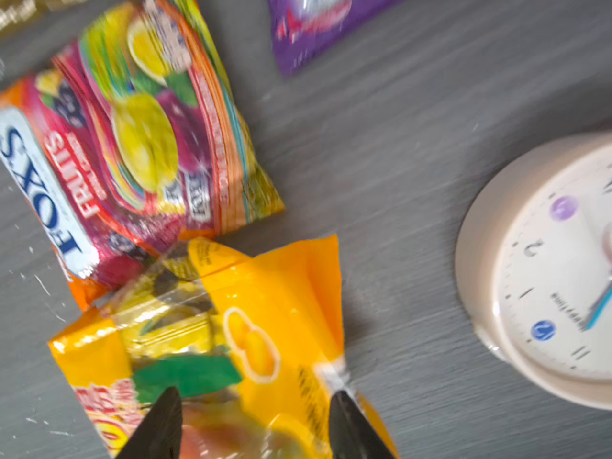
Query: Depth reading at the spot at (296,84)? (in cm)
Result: About 18.0 centimetres.
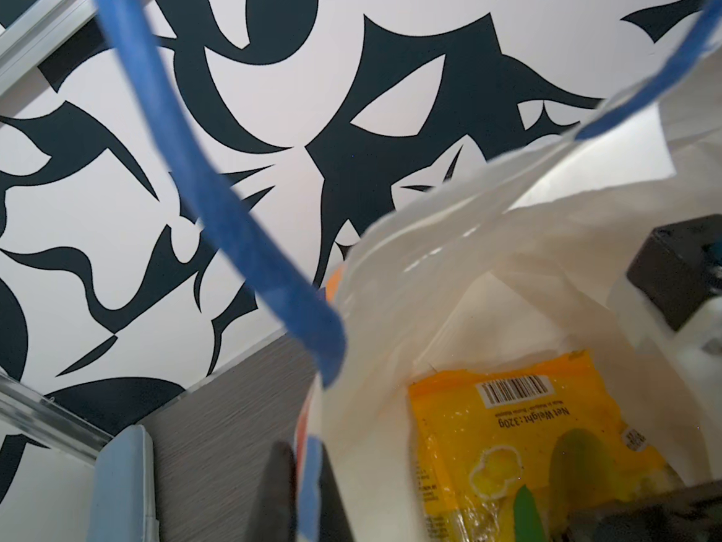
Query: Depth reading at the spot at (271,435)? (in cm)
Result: About 45.7 centimetres.
